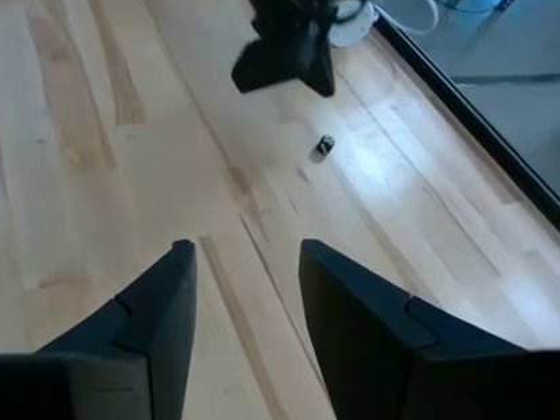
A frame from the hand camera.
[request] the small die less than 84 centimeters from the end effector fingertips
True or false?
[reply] True
